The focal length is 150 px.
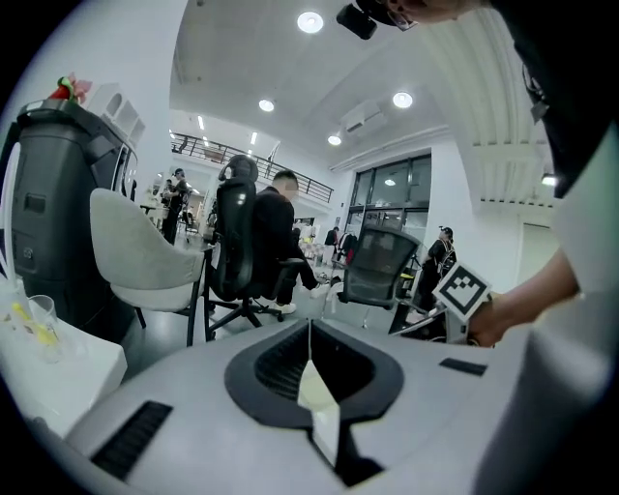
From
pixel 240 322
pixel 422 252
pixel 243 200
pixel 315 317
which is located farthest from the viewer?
pixel 422 252

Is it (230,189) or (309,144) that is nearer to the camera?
(230,189)

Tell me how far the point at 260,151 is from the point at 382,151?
511.3 centimetres

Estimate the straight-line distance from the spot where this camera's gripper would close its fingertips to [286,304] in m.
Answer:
1.416

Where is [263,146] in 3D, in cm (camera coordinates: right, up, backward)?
(-198.8, 450.6, -561.6)

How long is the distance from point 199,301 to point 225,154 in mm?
5908

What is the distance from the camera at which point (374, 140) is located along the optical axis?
4.620m

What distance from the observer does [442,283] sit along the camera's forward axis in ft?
0.535

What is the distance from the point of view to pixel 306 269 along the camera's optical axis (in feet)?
4.412

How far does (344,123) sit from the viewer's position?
14.221 feet

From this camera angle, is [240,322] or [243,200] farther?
[240,322]

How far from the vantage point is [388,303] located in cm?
104.8

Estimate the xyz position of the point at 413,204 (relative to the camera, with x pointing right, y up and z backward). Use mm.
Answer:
(3251, 1312, -3830)

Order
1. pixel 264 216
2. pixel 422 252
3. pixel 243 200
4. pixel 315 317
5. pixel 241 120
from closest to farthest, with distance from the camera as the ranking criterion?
pixel 243 200 → pixel 264 216 → pixel 315 317 → pixel 422 252 → pixel 241 120

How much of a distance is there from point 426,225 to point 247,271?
475.9 centimetres

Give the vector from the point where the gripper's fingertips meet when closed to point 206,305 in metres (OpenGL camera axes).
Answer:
(-0.535, -0.249, -0.528)

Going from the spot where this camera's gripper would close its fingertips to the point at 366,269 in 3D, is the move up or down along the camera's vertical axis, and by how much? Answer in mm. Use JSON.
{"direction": "down", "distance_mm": 122}

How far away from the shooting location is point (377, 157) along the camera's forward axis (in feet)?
15.601

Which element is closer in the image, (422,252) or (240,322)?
(240,322)

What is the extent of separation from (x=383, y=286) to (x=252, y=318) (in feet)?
3.454

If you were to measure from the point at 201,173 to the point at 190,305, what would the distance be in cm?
572.4

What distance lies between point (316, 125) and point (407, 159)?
12.274 feet

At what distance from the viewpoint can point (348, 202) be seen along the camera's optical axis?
610.5cm

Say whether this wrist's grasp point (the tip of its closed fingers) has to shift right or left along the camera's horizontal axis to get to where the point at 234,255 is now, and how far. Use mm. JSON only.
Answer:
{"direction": "left", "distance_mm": 433}

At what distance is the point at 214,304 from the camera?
108.3cm

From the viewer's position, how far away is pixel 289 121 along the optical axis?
4.789 m

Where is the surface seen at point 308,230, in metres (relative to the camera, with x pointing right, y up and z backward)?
(0.000, 0.759, -6.707)
